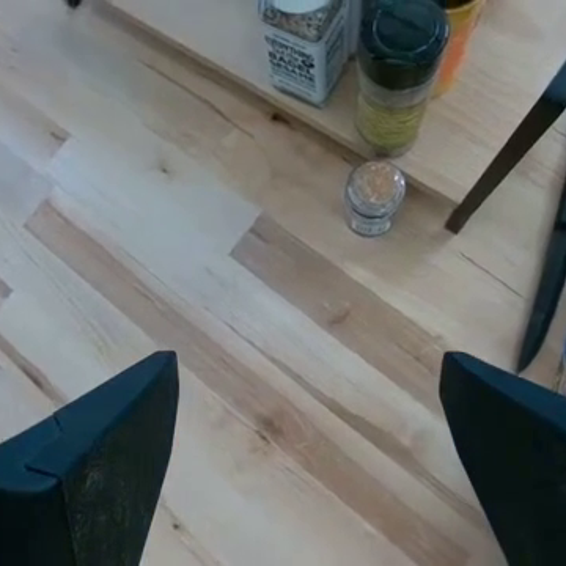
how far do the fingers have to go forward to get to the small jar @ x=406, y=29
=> 0.184 m
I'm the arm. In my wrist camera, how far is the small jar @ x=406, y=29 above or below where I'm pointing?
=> Up by 0.086 m
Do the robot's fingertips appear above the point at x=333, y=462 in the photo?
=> Yes
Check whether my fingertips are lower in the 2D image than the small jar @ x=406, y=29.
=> Yes
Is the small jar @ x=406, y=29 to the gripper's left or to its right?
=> Right
